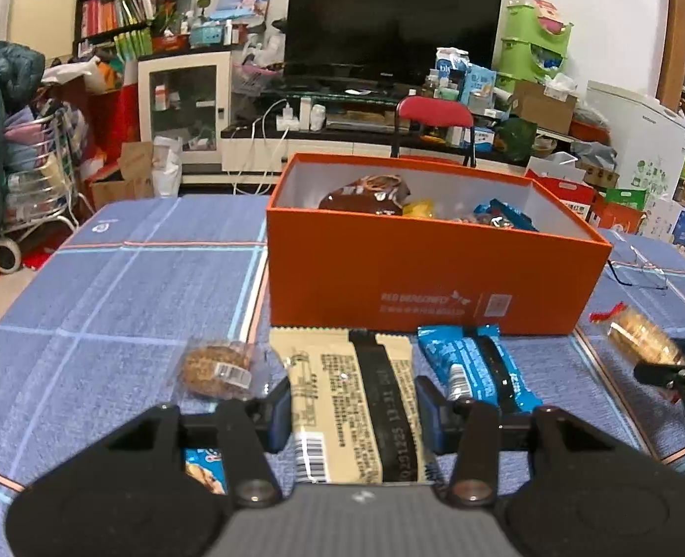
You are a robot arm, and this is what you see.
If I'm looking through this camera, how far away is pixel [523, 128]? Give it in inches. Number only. 53.6
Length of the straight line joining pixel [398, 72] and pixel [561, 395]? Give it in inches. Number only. 68.4
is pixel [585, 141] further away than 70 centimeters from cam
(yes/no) Yes.
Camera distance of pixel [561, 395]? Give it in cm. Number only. 25.0
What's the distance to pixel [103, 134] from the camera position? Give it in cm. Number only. 139.3
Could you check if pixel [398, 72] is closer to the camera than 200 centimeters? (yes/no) Yes.
